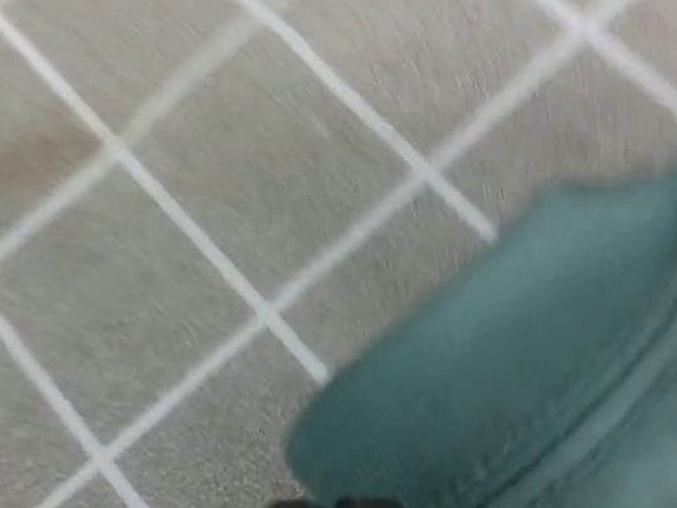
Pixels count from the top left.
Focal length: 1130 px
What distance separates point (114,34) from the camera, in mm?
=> 267 mm
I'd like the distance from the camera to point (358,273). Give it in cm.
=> 23.3 cm
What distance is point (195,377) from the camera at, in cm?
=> 23.1 cm
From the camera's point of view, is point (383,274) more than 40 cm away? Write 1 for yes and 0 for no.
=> 0
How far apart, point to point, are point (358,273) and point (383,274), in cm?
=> 0.5 cm
